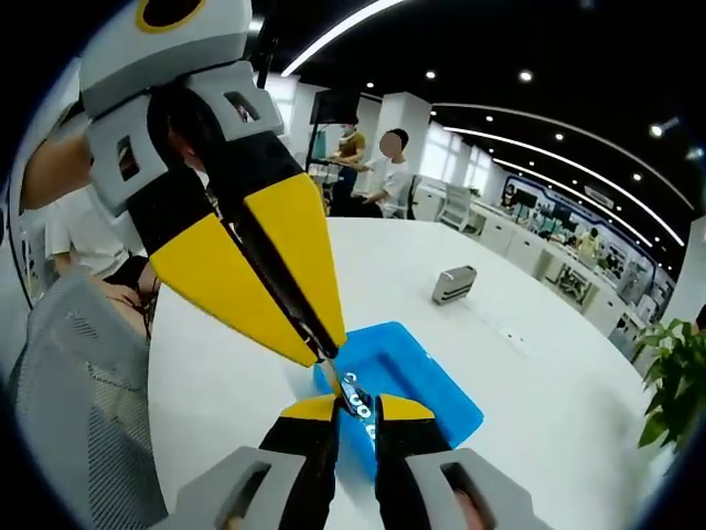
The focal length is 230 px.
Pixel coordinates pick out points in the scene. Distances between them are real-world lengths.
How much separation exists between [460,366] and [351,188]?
2.346m

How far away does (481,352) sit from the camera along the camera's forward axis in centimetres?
34.8

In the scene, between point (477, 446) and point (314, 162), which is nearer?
point (477, 446)

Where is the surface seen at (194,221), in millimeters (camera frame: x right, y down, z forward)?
(-42, -15, 49)

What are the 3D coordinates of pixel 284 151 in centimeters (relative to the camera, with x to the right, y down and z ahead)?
(-2.4, -4.3, 6.8)

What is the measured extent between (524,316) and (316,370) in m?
0.534

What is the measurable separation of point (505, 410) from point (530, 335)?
10.13 inches

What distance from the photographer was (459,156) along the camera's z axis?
4.599m

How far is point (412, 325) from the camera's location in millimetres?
383

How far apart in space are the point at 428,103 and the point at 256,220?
4415mm

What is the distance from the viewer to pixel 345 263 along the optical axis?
53.0 centimetres

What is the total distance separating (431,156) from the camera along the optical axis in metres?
4.323

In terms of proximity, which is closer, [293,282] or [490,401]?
[293,282]

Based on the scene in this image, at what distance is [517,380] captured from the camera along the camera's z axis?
0.296 meters

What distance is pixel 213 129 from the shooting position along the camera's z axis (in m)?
0.052

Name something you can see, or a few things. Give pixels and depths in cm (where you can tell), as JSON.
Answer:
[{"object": "thin tweezers", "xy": [329, 368]}, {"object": "small grey box", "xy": [455, 285], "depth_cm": 44.0}, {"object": "broad white table", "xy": [531, 366], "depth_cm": 32.8}]

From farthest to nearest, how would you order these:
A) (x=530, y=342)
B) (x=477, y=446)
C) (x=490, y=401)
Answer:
(x=530, y=342) > (x=490, y=401) > (x=477, y=446)

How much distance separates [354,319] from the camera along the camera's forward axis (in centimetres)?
36.9
